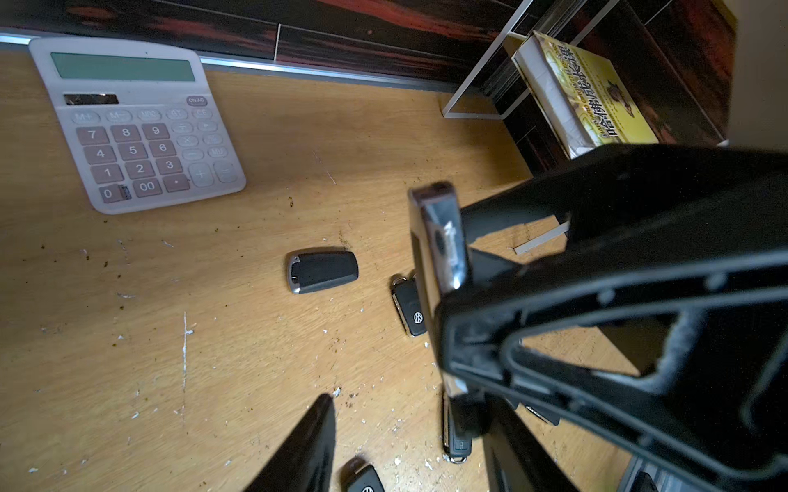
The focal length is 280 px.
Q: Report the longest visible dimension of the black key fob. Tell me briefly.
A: About 3.0 inches, I think.
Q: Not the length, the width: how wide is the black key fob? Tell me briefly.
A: Probably around 1.7 inches.
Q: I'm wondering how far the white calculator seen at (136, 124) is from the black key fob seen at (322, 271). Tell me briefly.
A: They're about 8.3 inches apart.
